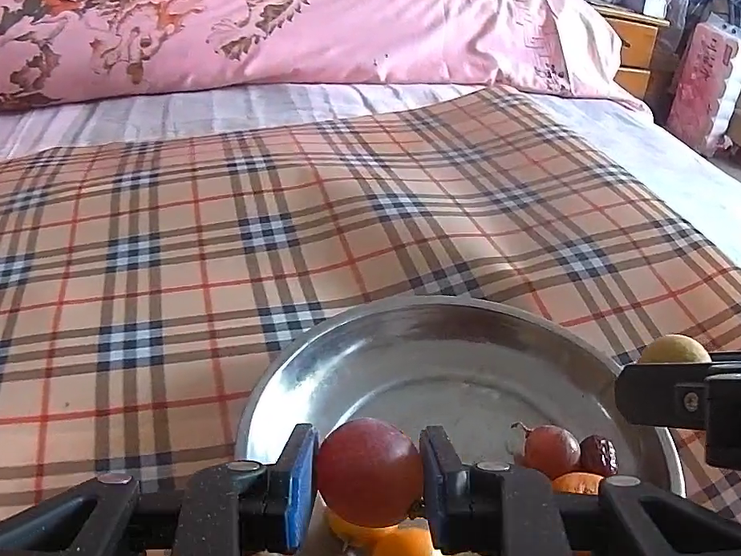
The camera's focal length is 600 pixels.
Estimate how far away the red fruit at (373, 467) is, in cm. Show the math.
Physical size: about 2.5 cm
Edges: (338, 516), (400, 431)
Apparent size = sqrt((400 - 338)^2 + (516 - 431)^2) = 105 px
Depth = focal length * physical size / apparent size = 600 * 2.5 / 105 = 14.3 cm
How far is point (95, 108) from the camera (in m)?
0.672
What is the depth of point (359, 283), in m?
0.389
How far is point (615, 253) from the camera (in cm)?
39.7
